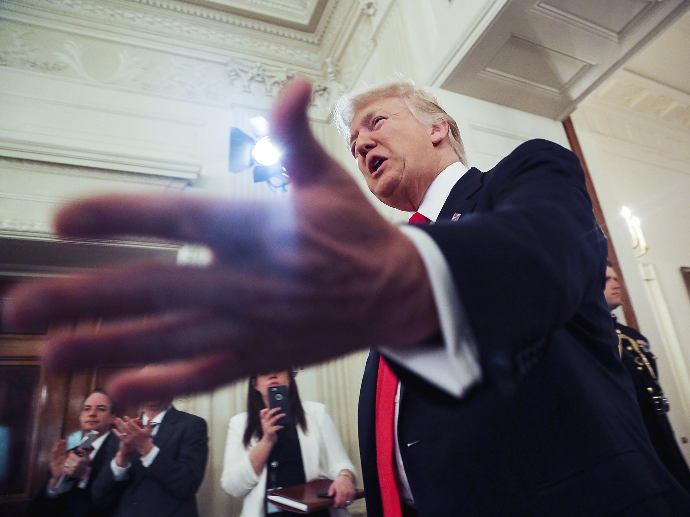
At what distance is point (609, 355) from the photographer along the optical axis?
65cm

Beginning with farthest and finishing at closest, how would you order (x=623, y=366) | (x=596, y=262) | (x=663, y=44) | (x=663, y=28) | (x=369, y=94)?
1. (x=663, y=44)
2. (x=663, y=28)
3. (x=369, y=94)
4. (x=623, y=366)
5. (x=596, y=262)

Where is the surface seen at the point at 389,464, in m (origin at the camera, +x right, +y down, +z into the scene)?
(0.09, 0.42, 0.84)

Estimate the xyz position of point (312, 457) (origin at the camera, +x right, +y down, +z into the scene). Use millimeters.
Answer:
(-171, 1038, 2164)

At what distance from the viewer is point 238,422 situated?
2363 millimetres

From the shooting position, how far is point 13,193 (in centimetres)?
267

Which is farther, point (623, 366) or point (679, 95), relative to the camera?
point (679, 95)

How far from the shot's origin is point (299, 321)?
0.27m

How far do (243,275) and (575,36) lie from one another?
225 centimetres

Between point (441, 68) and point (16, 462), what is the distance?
3.56 m

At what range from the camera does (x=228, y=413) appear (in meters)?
2.69

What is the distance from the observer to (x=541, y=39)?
1944mm

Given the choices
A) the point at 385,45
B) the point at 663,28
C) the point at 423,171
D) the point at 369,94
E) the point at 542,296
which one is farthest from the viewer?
the point at 385,45

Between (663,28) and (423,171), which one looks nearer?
(423,171)

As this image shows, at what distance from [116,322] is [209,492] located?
2.71 meters

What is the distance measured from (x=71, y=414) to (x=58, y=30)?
2956 millimetres

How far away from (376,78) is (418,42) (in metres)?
0.63

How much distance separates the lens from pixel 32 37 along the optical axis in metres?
3.20

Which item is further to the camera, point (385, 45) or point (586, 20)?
point (385, 45)

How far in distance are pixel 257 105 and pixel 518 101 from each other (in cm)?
228

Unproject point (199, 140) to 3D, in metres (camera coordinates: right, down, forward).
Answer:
(-1.18, -0.96, 3.35)

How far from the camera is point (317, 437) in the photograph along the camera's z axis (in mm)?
2281

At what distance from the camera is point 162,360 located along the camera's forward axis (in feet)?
0.87
